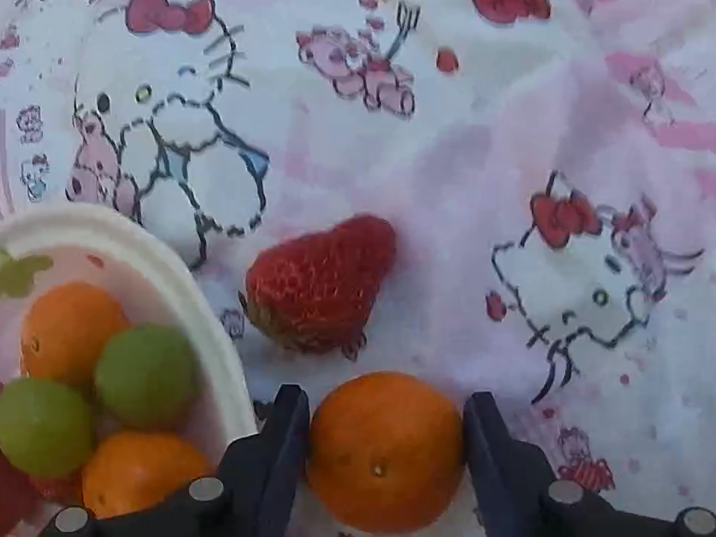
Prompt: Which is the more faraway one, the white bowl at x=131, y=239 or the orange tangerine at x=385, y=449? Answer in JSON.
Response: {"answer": "white bowl"}

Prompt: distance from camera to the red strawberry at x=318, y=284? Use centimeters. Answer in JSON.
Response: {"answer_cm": 11.9}

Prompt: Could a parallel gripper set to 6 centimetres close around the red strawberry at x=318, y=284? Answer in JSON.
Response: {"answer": true}

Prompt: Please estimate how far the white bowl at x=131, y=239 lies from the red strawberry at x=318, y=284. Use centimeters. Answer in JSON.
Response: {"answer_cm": 7.1}

